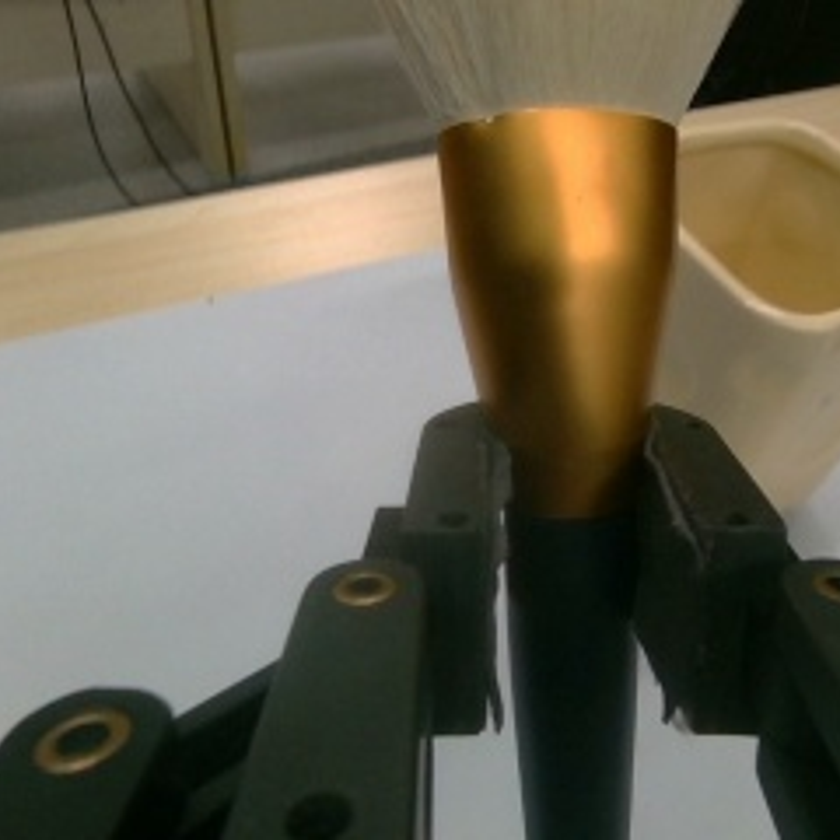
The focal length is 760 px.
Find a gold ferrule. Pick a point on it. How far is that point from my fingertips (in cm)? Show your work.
Where the fingertips would meet: at (556, 469), depth ≈ 11.4 cm
Gold ferrule: at (558, 173), depth ≈ 7.2 cm
Ahead = object depth − fingertip depth = 7.2 − 11.4 = -4.2 cm
Right of the fingertips ≈ -0.3 cm
Down from the fingertips ≈ -3.1 cm
Total distance = √(ahead² + right² + down²) = √((-4.2)² + (-0.3)² + (-3.1)²) = 5.2 cm
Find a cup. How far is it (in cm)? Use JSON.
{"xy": [827, 271], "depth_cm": 23.6}
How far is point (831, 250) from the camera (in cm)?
23.2
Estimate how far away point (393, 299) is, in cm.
31.7
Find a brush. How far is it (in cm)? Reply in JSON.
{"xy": [554, 78], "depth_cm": 7.0}
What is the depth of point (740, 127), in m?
0.22
